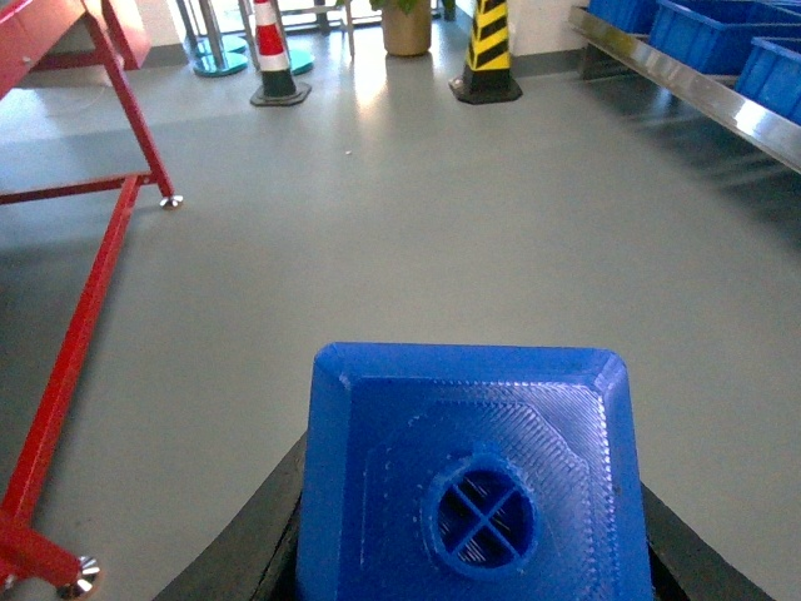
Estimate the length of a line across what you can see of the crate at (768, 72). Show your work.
Actual size ≈ 20.2 cm
Opposite edges: (768, 38), (768, 108)
Size in the image = 108 - 38 = 70 px
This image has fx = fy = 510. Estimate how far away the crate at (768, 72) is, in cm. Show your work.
Depth = focal length × actual size / size in the image = 510 × 20.2 / 70 = 147.2 cm
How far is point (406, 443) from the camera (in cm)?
6.3
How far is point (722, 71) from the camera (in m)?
1.754
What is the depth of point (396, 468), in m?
0.062
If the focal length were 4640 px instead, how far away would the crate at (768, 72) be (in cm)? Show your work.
Depth = focal length × actual size / size in the image = 4640 × 20.2 / 70 = 1339.0 cm
